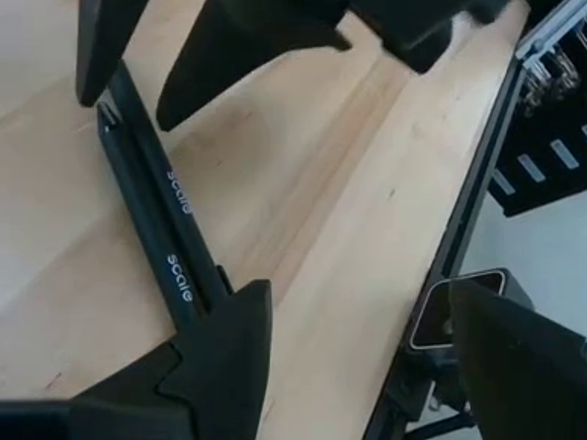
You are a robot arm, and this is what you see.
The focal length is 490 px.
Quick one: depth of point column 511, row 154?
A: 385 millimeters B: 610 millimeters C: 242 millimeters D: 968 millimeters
B
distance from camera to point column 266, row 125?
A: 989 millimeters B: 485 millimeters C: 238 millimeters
C
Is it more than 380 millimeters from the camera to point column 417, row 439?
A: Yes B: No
B
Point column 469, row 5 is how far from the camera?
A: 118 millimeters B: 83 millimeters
A
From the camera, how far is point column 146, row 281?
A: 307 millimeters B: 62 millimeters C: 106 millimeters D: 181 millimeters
D
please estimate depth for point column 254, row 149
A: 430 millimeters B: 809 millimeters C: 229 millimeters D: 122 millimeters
C
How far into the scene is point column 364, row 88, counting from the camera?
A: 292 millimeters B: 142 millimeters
A
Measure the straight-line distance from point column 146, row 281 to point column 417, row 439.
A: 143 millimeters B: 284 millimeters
A
